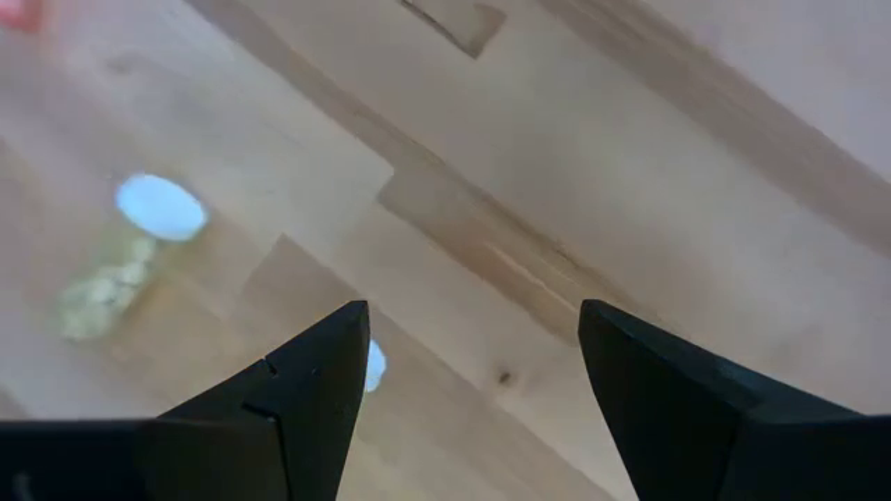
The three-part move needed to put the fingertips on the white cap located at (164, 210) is 108 millimetres to the left, 12 millimetres up and 55 millimetres forward.
